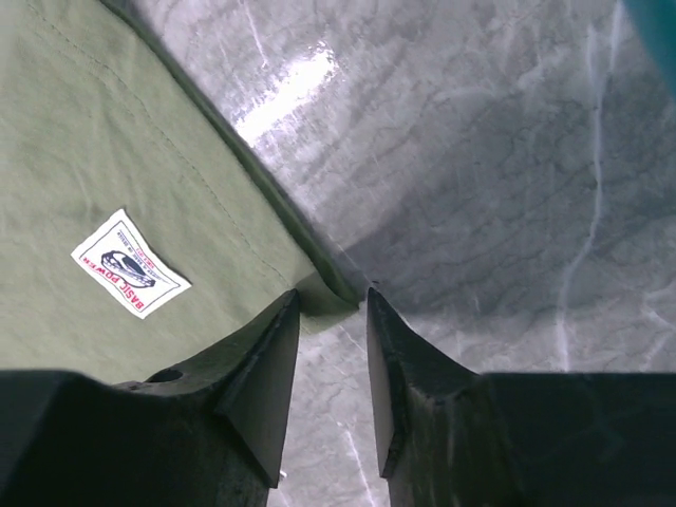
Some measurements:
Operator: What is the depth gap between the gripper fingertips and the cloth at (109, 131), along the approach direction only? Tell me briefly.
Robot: Approximately 0.045 m.
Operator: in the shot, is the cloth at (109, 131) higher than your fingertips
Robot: Yes.
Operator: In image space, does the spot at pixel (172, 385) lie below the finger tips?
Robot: Yes.
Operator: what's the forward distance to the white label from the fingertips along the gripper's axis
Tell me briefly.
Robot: Estimated 0.028 m.
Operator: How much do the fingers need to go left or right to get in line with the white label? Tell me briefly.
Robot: 0.092 m left or so.
